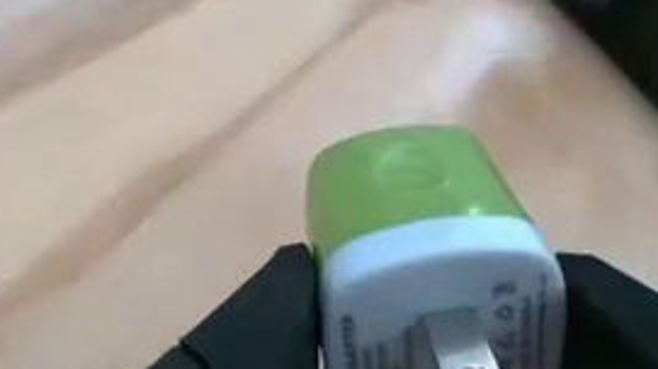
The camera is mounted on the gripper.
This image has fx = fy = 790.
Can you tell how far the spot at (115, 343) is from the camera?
0.196 m

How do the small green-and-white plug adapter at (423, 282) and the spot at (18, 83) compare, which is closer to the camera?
the small green-and-white plug adapter at (423, 282)

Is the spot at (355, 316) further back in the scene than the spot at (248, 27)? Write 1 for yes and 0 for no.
0

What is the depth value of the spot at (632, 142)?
0.483 m

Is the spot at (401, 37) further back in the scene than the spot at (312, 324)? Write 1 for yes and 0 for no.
1

